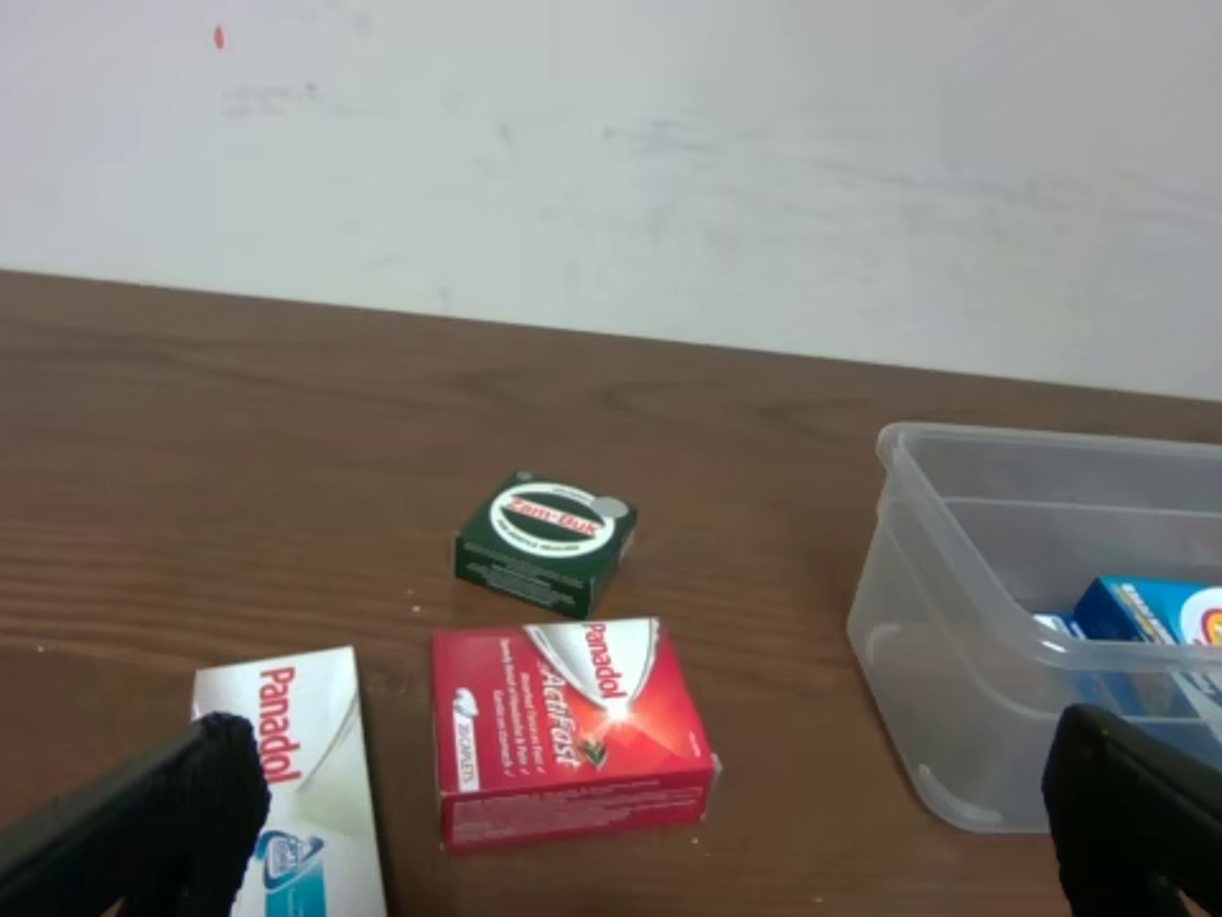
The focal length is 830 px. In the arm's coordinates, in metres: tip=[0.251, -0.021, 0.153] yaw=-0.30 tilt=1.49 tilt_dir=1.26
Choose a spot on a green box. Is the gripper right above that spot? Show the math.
Green box: pixel (546, 536)
Spot straight below the gripper: below the image
Offset right in the image ≈ -0.017 m
Offset up in the image ≈ 0.229 m
Image right, in the arm's axes = (cos(yaw), sin(yaw)) = (cos(-0.30), sin(-0.30)) = (0.955, -0.296)
Image up, in the arm's axes = (-sin(yaw), cos(yaw)) = (0.296, 0.955)
Move = offset right · image right + offset up · image up = -0.017 · (0.955, -0.296) + 0.229 · (0.296, 0.955) = (0.052, 0.224) m
Target = tip + move = (0.251, -0.021) + (0.052, 0.224) = (0.303, 0.203) m
Length of the move = √(0.052² + 0.224²) = 0.230 m
Lined up (within 0.02 m)? 0.230 ≥ 0.02, so no
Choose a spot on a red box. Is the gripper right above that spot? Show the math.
Red box: pixel (574, 755)
Spot straight below the gripper: below the image
Offset right in the image ≈ 0.004 m
Offset up in the image ≈ 0.112 m
Image right, in the arm's axes = (cos(yaw), sin(yaw)) = (cos(-0.30), sin(-0.30)) = (0.955, -0.296)
Image up, in the arm's axes = (-sin(yaw), cos(yaw)) = (0.296, 0.955)
Move = offset right · image right + offset up · image up = 0.004 · (0.955, -0.296) + 0.112 · (0.296, 0.955) = (0.037, 0.106) m
Target = tip + move = (0.251, -0.021) + (0.037, 0.106) = (0.288, 0.085) m
Length of the move = √(0.037² + 0.106²) = 0.112 m
Lined up (within 0.02 m)? 0.112 ≥ 0.02, so no
